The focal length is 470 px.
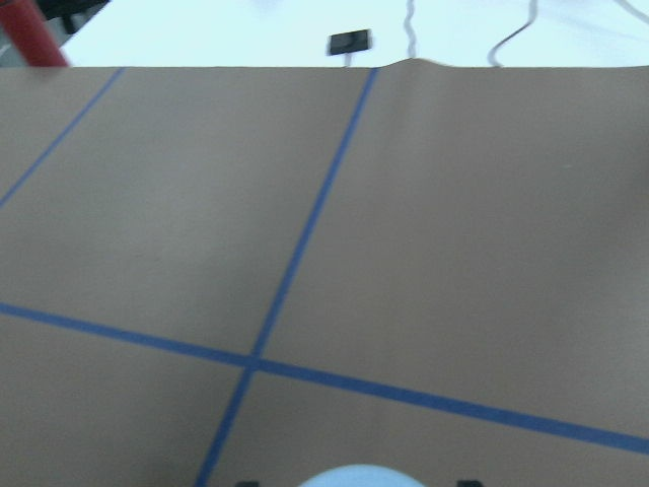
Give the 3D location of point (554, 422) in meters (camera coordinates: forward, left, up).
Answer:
(0.319, -0.156, -0.120)

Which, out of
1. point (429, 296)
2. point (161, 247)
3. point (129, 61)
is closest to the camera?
point (429, 296)

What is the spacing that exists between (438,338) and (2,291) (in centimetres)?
43.9

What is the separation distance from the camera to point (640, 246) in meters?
0.383

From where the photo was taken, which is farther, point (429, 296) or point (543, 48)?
point (543, 48)

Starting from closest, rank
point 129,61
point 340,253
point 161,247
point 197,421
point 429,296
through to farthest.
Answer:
point 197,421
point 429,296
point 340,253
point 161,247
point 129,61

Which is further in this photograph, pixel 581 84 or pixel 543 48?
pixel 543 48

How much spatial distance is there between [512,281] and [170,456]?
30.0cm

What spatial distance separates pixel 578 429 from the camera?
1.030ft

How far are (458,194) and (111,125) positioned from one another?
0.464m

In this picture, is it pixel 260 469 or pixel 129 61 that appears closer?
pixel 260 469

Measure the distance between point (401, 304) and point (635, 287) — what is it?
0.180 metres

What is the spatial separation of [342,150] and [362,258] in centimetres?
14.6

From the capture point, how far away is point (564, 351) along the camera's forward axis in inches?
13.60

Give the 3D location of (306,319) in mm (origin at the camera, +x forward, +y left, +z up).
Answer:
(401, 15, -63)

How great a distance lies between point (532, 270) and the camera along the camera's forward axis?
388 mm

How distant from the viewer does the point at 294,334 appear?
0.394m

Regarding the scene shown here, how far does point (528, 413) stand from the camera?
12.81 inches

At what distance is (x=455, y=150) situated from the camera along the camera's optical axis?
484 mm

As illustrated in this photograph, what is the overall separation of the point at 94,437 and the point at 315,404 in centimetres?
17.9

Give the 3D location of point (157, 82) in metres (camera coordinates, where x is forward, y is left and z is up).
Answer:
(0.671, 0.238, 0.232)

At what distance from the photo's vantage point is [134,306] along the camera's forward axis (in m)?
0.442

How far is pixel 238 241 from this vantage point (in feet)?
1.530
